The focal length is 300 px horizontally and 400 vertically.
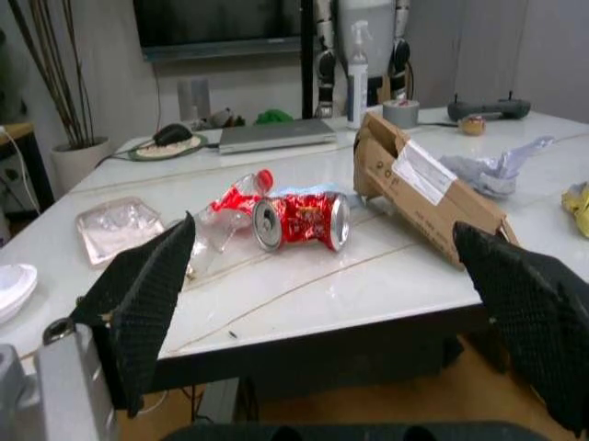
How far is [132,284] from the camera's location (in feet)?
0.252

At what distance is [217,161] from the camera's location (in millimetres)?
717

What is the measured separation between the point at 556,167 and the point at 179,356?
2.354 feet

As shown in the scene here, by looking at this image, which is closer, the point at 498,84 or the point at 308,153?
the point at 308,153

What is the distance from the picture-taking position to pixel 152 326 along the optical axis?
84mm

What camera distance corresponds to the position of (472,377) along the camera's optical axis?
3.929 feet

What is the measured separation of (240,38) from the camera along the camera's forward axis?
231.8 cm

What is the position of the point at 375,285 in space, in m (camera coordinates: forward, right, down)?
(0.341, 0.096, 0.058)

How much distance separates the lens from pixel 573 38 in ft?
3.483

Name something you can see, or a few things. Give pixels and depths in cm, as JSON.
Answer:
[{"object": "bottle", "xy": [225, 216], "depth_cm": 42.1}]

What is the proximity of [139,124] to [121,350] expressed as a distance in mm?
2795

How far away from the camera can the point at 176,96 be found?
2472mm

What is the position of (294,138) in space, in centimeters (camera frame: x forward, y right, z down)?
(77.0, 0.8, -15.7)

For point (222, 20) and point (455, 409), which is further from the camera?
point (222, 20)

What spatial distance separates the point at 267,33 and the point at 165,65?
0.854 metres

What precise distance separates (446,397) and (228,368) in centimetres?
115.2

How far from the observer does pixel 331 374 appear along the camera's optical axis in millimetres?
1153

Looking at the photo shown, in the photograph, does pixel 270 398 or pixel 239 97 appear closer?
pixel 270 398
